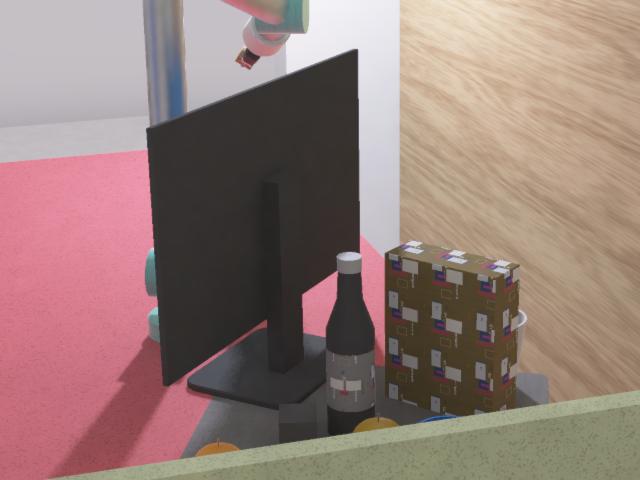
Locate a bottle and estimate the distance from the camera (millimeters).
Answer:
[349,351], 1536 millimeters

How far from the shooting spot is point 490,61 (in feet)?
8.174

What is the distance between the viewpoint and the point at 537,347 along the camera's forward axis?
2420 millimetres

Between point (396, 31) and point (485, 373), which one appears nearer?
point (485, 373)

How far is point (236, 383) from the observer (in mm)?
1715

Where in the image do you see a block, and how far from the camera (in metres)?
(297, 422), 1.528 metres

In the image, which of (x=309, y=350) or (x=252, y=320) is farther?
(x=309, y=350)

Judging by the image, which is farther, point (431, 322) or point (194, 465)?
point (431, 322)

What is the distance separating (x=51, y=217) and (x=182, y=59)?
0.784m

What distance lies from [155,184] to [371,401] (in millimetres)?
380

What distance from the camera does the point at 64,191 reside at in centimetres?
260.8

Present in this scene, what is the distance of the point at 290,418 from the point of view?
5.047 feet

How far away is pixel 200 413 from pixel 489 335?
1.274 feet

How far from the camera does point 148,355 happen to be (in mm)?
1832

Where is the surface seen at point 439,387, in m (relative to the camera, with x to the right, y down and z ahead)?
(0.152, 0.187, 1.630)

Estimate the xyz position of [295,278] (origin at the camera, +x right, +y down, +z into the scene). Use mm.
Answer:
(-33, 52, 1729)

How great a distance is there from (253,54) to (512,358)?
31.81 inches

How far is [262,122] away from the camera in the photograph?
1646 mm

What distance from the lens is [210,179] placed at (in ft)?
5.101
